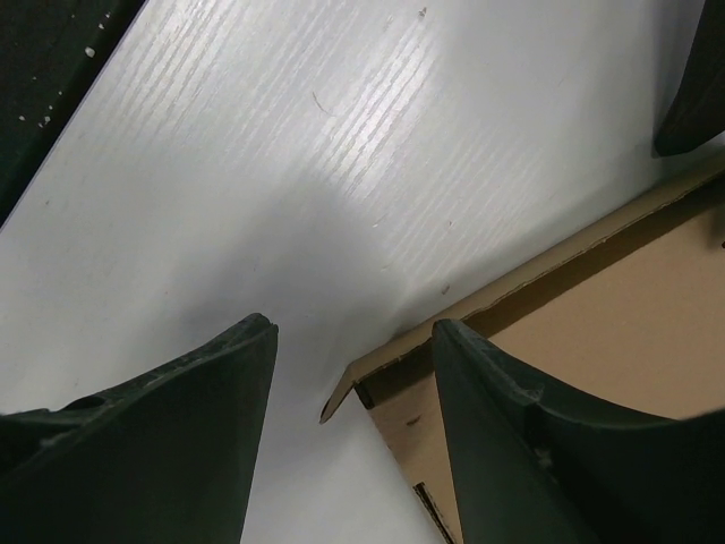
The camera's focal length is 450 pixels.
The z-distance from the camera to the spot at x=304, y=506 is 197 mm.
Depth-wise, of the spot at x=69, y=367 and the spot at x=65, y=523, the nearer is the spot at x=65, y=523.
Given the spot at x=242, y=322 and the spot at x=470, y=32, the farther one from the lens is the spot at x=470, y=32.
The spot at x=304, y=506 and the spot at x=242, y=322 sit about 113 mm from each other.
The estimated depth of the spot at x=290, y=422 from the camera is 184 mm.
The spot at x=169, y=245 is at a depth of 155 mm.
